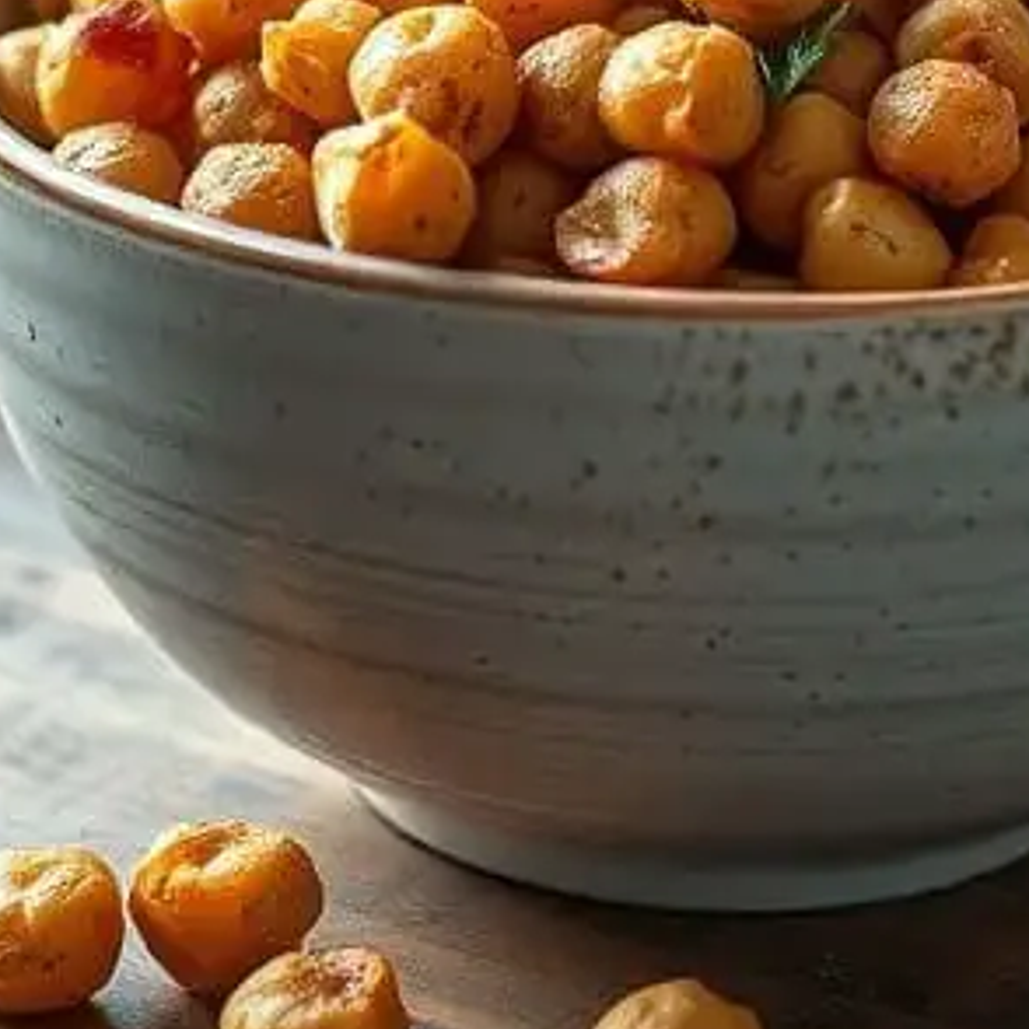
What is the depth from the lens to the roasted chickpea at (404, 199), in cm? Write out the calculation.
Edges: (311, 190), (477, 190)
Actual size across the line of sight ≈ 2.0 cm
Size in the image = 477 - 311 = 166 px
Focal length ≈ 7690 px
Distance from the camera = focal length · actual size / size in the image = 7690 · 2.0 / 166 = 92.7 cm
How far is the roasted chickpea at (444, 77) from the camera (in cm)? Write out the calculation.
Edges: (349, 87), (520, 87)
Actual size across the line of sight ≈ 2.1 cm
Size in the image = 520 - 349 = 171 px
Distance from the camera = focal length · actual size / size in the image = 7690 · 2.1 / 171 = 94.4 cm
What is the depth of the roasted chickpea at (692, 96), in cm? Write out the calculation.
Edges: (597, 99), (766, 100)
Actual size across the line of sight ≈ 2.1 cm
Size in the image = √((766 - 597)² + (100 - 99)²) = 169 px
Distance from the camera = focal length · actual size / size in the image = 7690 · 2.1 / 169 = 95.6 cm
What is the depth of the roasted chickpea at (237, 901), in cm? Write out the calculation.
Edges: (146, 952), (305, 847)
Actual size across the line of sight ≈ 2.4 cm
Size in the image = √((305 - 146)² + (952 - 847)²) = 191 px
Distance from the camera = focal length · actual size / size in the image = 7690 · 2.4 / 191 = 96.6 cm
